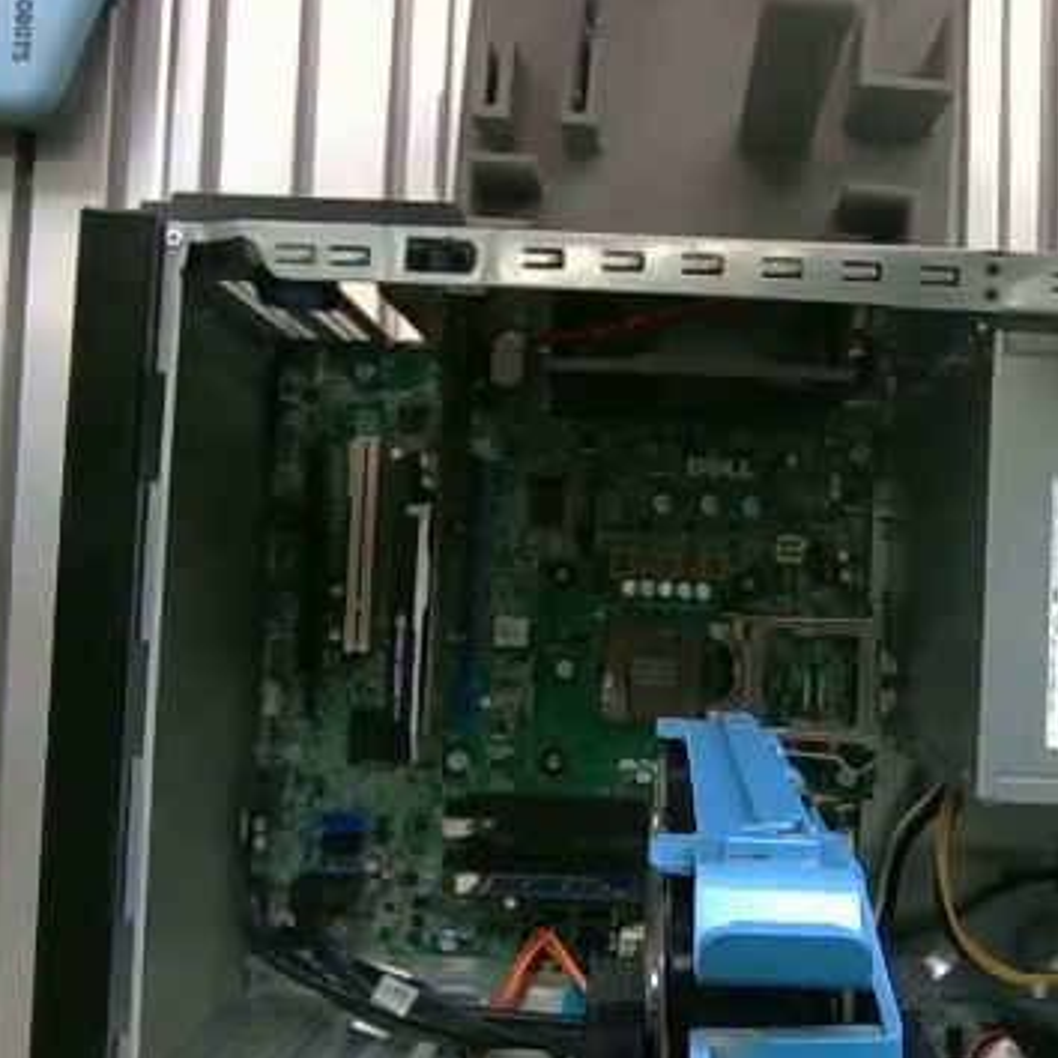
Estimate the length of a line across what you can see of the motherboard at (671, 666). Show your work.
Physical span ≈ 25.1 cm
Edges: (265, 641), (895, 680)
Span in the image = √((895 - 265)² + (680 - 641)²) = 631 px
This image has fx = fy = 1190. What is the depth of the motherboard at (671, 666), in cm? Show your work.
Distance from the camera = focal length · physical span / span in the image = 1190 · 25.1 / 631 = 47.3 cm
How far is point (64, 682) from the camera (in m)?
0.320
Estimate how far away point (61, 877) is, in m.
0.318
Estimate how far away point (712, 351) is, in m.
0.340
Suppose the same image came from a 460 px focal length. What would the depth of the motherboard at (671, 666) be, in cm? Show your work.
Distance from the camera = focal length · physical span / span in the image = 460 · 25.1 / 631 = 18.3 cm
